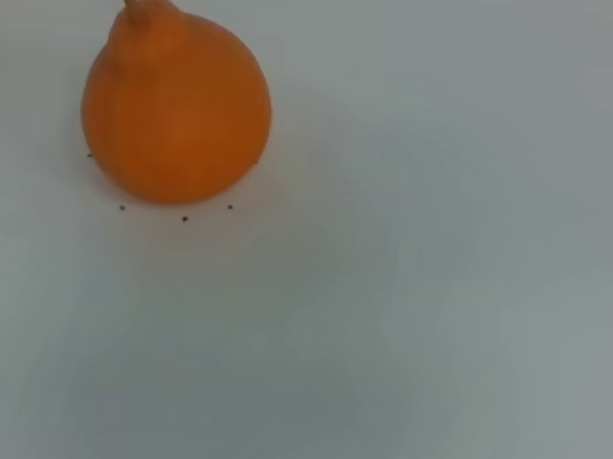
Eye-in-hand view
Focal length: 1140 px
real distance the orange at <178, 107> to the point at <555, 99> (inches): 8
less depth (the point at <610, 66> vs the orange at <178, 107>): orange at <178, 107>
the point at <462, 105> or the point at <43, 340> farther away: point at <462, 105>
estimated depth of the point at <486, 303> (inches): 18
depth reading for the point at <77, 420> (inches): 16
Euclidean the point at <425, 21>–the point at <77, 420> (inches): 11
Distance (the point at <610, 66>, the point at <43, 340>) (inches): 12
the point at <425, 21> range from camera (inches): 23
